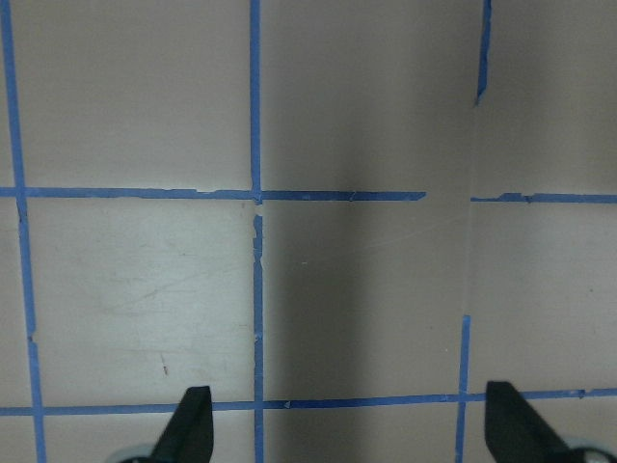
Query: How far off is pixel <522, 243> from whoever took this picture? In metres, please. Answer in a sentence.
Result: Pixel <522, 243> has a depth from the camera of 0.516 m.
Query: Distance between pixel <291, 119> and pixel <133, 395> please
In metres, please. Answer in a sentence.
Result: Pixel <291, 119> and pixel <133, 395> are 0.352 m apart.
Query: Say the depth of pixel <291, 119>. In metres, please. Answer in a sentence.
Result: In this image, the depth of pixel <291, 119> is roughly 0.473 m.
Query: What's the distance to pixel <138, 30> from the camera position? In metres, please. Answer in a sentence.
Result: The camera sees pixel <138, 30> at a depth of 0.447 m.
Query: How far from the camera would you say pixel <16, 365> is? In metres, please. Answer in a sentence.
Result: Pixel <16, 365> sits 0.482 m from the camera.
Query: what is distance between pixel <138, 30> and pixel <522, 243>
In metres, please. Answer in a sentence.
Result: The distance of pixel <138, 30> from pixel <522, 243> is about 0.475 m.
